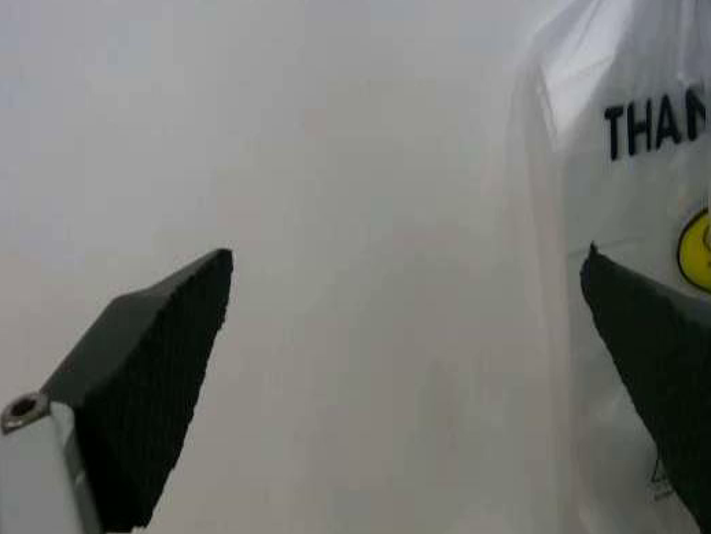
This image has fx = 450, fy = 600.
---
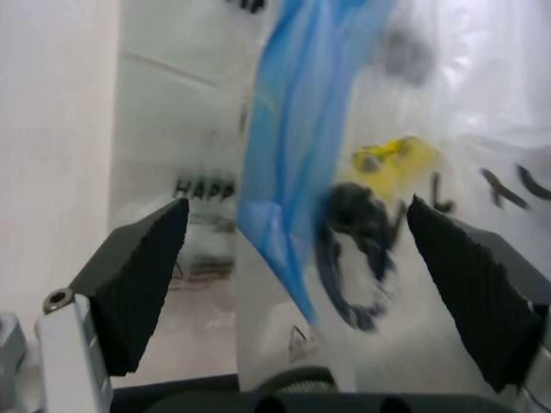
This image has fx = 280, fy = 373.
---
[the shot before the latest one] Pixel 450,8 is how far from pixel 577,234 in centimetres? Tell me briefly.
Roughly 16 centimetres in a straight line.

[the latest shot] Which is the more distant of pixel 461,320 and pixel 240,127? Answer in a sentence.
Pixel 240,127 is more distant.

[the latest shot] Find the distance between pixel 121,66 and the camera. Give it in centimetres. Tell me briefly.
Roughly 20 centimetres from the viewpoint.

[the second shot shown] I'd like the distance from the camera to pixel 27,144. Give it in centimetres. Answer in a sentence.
It's about 22 centimetres away.

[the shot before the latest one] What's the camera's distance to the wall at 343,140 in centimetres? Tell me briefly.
Around 36 centimetres.

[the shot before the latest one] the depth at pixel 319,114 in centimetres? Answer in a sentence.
It's 36 centimetres away.

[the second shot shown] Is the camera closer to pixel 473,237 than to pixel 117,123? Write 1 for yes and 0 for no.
1

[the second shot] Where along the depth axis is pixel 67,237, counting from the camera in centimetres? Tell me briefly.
Maybe 26 centimetres.

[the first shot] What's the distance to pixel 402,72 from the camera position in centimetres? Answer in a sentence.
I'd say 35 centimetres.

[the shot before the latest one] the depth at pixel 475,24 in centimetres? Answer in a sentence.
Its depth is about 35 centimetres.

